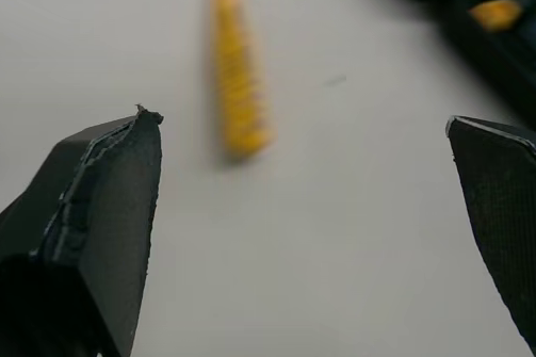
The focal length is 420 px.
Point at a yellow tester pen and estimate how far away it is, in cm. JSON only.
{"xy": [246, 133], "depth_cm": 18.9}
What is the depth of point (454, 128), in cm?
9.7
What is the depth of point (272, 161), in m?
0.186
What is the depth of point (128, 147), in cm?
7.5
